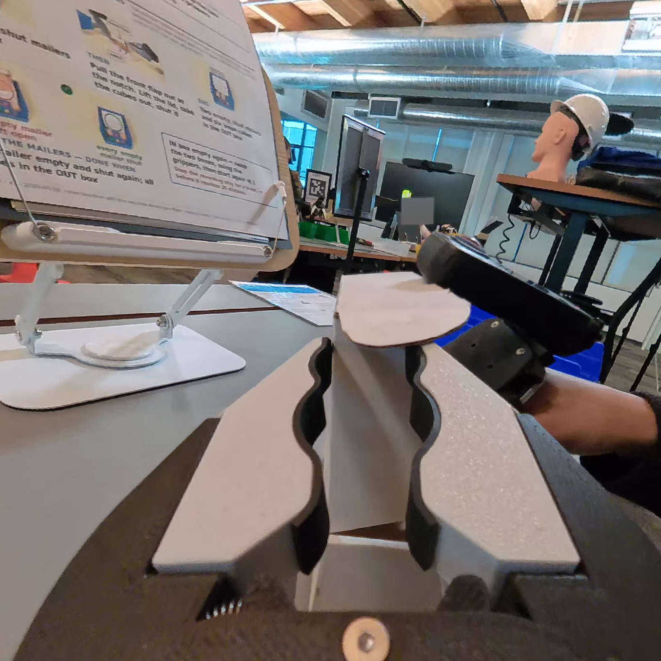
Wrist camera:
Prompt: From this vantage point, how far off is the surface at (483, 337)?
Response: 264 mm

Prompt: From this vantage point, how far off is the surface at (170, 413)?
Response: 359 mm

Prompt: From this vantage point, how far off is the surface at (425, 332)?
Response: 125 mm

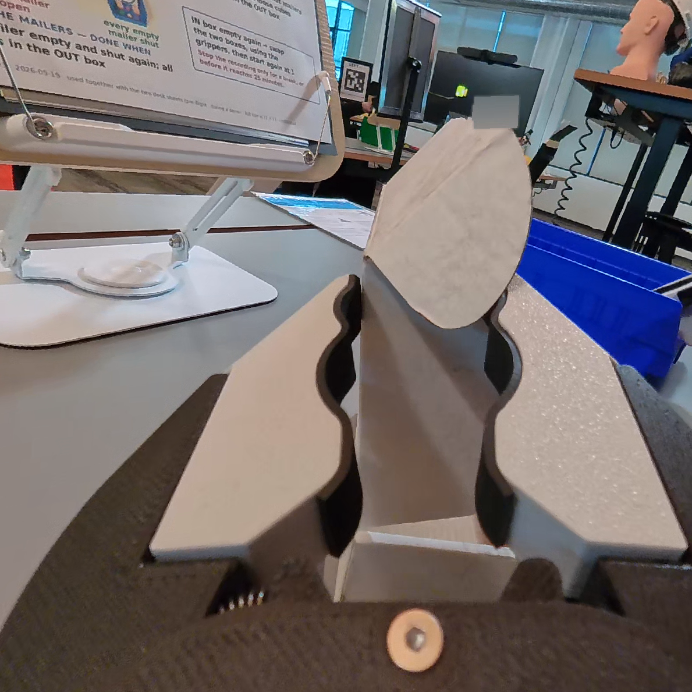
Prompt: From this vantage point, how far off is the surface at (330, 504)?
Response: 73 mm

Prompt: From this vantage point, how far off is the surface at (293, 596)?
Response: 61 mm

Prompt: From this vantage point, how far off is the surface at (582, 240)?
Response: 607 mm

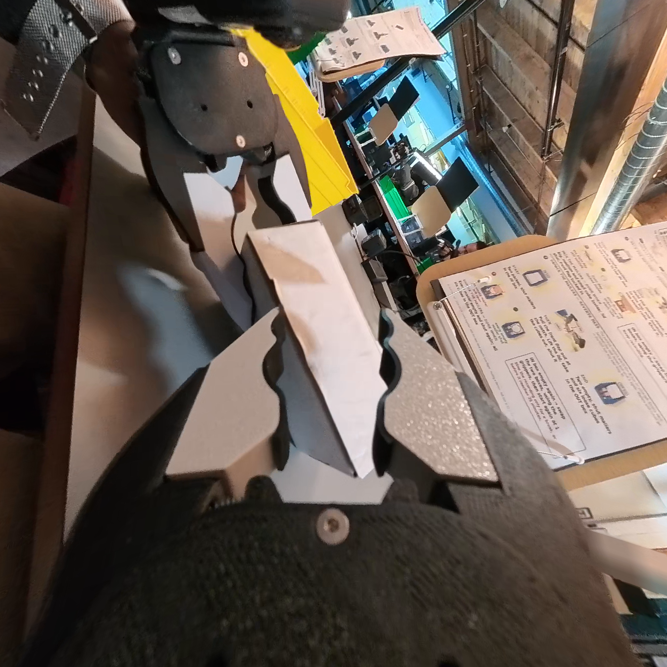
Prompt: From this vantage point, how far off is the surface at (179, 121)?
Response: 140 mm

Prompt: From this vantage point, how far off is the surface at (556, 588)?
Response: 46 mm

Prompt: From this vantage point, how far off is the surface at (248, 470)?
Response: 66 mm

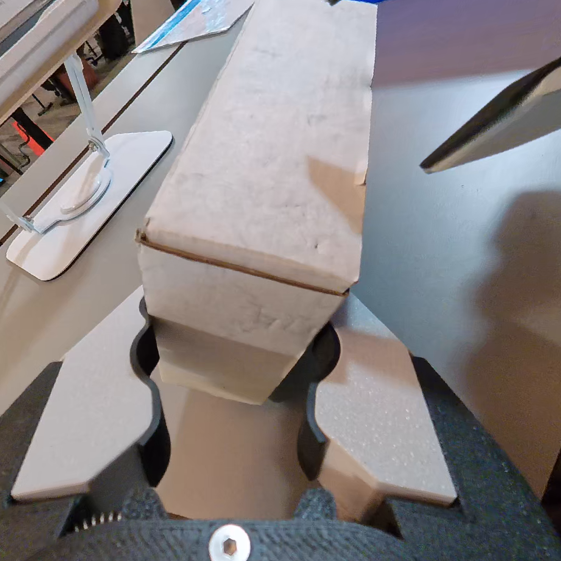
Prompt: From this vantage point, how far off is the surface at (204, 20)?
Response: 618 mm

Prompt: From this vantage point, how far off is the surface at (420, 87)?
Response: 281 mm

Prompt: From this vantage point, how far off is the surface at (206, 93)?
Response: 441 mm

